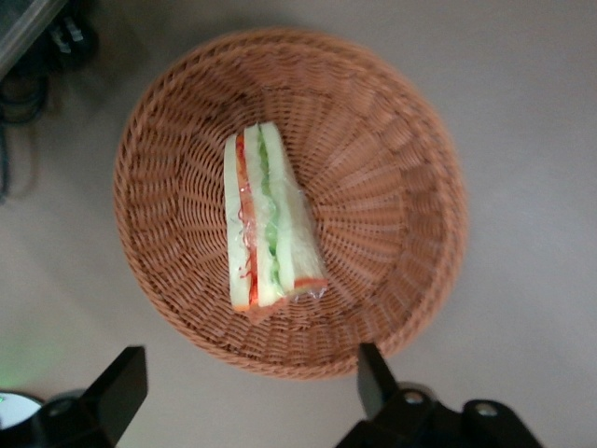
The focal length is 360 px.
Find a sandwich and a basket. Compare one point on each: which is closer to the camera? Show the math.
Sandwich: pixel (266, 225), depth ~ 27.2 cm
Basket: pixel (410, 187), depth ~ 30.2 cm
Depths: 27.2 < 30.2
Answer: sandwich
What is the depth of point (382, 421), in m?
0.093
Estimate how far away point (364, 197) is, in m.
0.320
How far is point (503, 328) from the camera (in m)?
0.341
